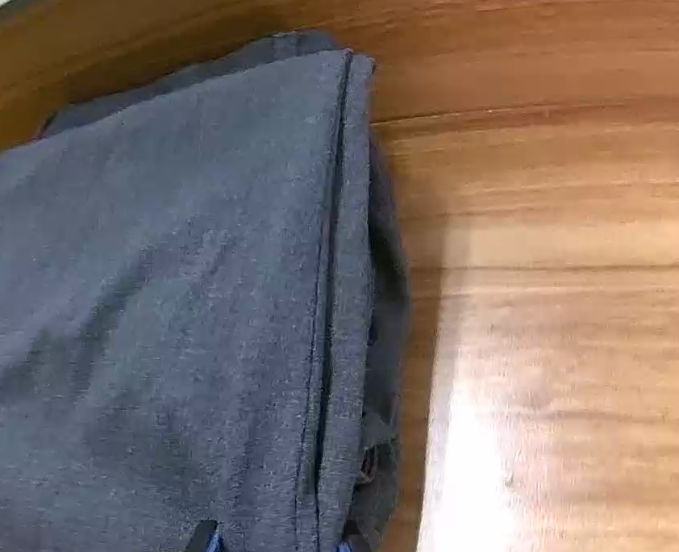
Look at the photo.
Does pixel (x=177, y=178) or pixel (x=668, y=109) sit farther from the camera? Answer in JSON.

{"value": "pixel (x=668, y=109)"}

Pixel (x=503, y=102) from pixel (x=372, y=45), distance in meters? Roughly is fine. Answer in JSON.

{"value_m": 0.07}

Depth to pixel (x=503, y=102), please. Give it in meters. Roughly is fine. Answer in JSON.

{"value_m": 0.28}

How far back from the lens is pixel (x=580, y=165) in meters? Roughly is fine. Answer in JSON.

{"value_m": 0.25}

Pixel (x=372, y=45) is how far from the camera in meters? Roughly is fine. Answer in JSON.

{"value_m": 0.27}

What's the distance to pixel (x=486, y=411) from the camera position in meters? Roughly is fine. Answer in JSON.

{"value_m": 0.20}

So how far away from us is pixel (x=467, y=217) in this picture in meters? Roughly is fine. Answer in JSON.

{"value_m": 0.25}

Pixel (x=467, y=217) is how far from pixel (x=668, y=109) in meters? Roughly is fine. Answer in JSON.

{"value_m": 0.12}

